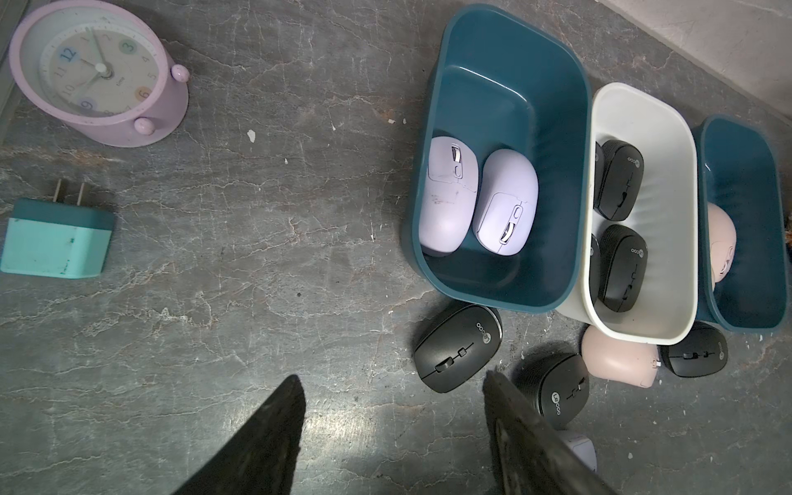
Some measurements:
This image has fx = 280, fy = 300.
Tool tip moves 10 centimetres along its heading. Still short of the pink alarm clock at (95, 69) afterwards? Return a boolean.
Answer: True
Left/right offset of the pink alarm clock at (95, 69) with respect to the end effector? I need it in centimeters.
Answer: Left 21.0 centimetres
